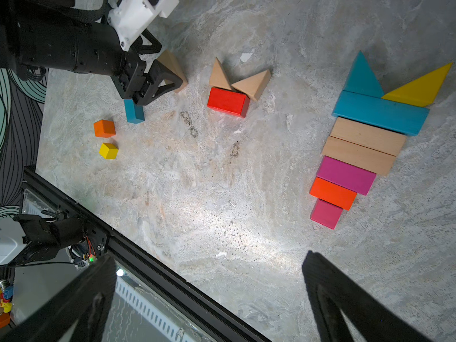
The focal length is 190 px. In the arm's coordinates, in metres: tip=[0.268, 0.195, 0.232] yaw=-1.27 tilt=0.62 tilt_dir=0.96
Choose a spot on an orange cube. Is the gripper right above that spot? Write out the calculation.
Orange cube: at (328, 191)
Where the gripper would land: (265, 205)
Offset right in the picture ≈ 0.083 m
Offset up in the picture ≈ 0.025 m
Picture right, in the arm's axes = (cos(yaw), sin(yaw)) = (cos(-1.27), sin(-1.27)) = (0.296, -0.955)
Picture up, in the arm's axes = (-sin(yaw), cos(yaw)) = (0.955, 0.296)
Move = offset right * picture right + offset up * picture up = 0.083 * (0.296, -0.955) + 0.025 * (0.955, 0.296) = (0.048, -0.072) m
New position = tip + move = (0.268, 0.195) + (0.048, -0.072) = (0.316, 0.123) m
Length of the move = sqrt(0.048^2 + (-0.072)^2) = 0.087 m
Lined up (within 0.02 m)? 0.087 >= 0.02, so no
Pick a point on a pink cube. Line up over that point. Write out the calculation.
Pink cube: at (326, 213)
Where the gripper would land: (265, 205)
Offset right in the picture ≈ 0.081 m
Offset up in the picture ≈ -0.002 m
Picture right, in the arm's axes = (cos(yaw), sin(yaw)) = (cos(-1.27), sin(-1.27)) = (0.296, -0.955)
Picture up, in the arm's axes = (-sin(yaw), cos(yaw)) = (0.955, 0.296)
Move = offset right * picture right + offset up * picture up = 0.081 * (0.296, -0.955) + (-0.002) * (0.955, 0.296) = (0.022, -0.078) m
New position = tip + move = (0.268, 0.195) + (0.022, -0.078) = (0.290, 0.117) m
Length of the move = sqrt(0.022^2 + (-0.078)^2) = 0.081 m
Lined up before the move (within 0.02 m)? 0.081 >= 0.02, so no
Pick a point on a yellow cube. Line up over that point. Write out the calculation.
Yellow cube: at (109, 150)
Where the gripper would land: (265, 205)
Offset right in the picture ≈ -0.318 m
Offset up in the picture ≈ 0.091 m
Picture right, in the arm's axes = (cos(yaw), sin(yaw)) = (cos(-1.27), sin(-1.27)) = (0.296, -0.955)
Picture up, in the arm's axes = (-sin(yaw), cos(yaw)) = (0.955, 0.296)
Move = offset right * picture right + offset up * picture up = -0.318 * (0.296, -0.955) + 0.091 * (0.955, 0.296) = (-0.007, 0.331) m
New position = tip + move = (0.268, 0.195) + (-0.007, 0.331) = (0.261, 0.526) m
Length of the move = sqrt((-0.007)^2 + 0.331^2) = 0.331 m
Lined up before the move (within 0.02 m)? 0.331 >= 0.02, so no
